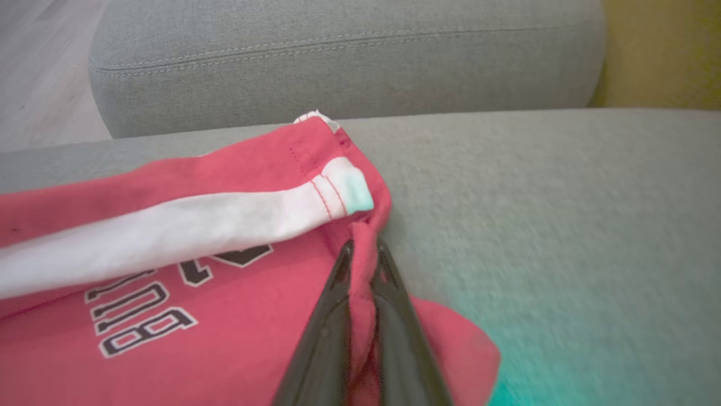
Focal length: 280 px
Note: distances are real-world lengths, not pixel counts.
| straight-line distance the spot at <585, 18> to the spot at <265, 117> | 334 mm |
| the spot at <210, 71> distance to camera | 253 mm |
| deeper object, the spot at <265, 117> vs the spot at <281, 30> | The spot at <265, 117> |
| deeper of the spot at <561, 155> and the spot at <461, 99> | The spot at <461, 99> |
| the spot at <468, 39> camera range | 253 mm |
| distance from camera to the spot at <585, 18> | 262 mm |
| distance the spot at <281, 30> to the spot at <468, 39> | 171 mm |
